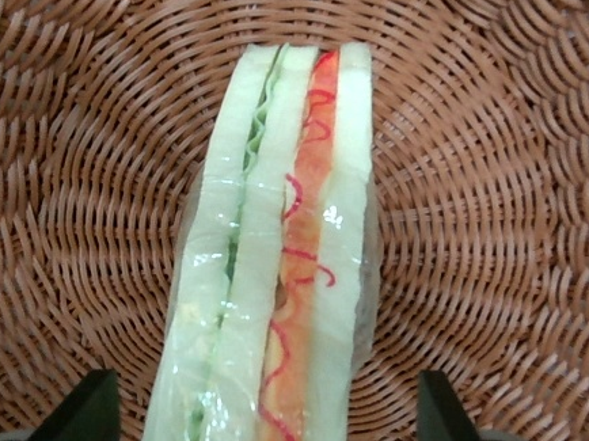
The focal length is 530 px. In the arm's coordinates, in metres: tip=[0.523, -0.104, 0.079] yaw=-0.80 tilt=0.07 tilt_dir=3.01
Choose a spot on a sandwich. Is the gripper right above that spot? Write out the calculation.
Sandwich: at (281, 273)
Where the gripper would land: (272, 380)
Error right in the picture ≈ 0.006 m
Error up in the picture ≈ 0.040 m
Picture right, in the arm's axes = (cos(yaw), sin(yaw)) = (cos(-0.80), sin(-0.80)) = (0.697, -0.717)
Picture up, in the arm's axes = (-sin(yaw), cos(yaw)) = (0.717, 0.697)
Move = error right * picture right + error up * picture up = 0.006 * (0.697, -0.717) + 0.040 * (0.717, 0.697) = (0.033, 0.024) m
Target = tip + move = (0.523, -0.104) + (0.033, 0.024) = (0.556, -0.080) m
Length of the move = sqrt(0.033^2 + 0.024^2) = 0.041 m
Lined up (within 0.02 m)? 0.041 >= 0.02, so no
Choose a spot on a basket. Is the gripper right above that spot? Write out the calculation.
Basket: at (539, 151)
Where the gripper would land: (272, 380)
Error right in the picture ≈ 0.102 m
Error up in the picture ≈ 0.064 m
Picture right, in the arm's axes = (cos(yaw), sin(yaw)) = (cos(-0.80), sin(-0.80)) = (0.697, -0.717)
Picture up, in the arm's axes = (-sin(yaw), cos(yaw)) = (0.717, 0.697)
Move = error right * picture right + error up * picture up = 0.102 * (0.697, -0.717) + 0.064 * (0.717, 0.697) = (0.117, -0.029) m
Target = tip + move = (0.523, -0.104) + (0.117, -0.029) = (0.640, -0.133) m
Length of the move = sqrt(0.117^2 + (-0.029)^2) = 0.121 m
Lined up (within 0.02 m)? 0.121 >= 0.02, so no
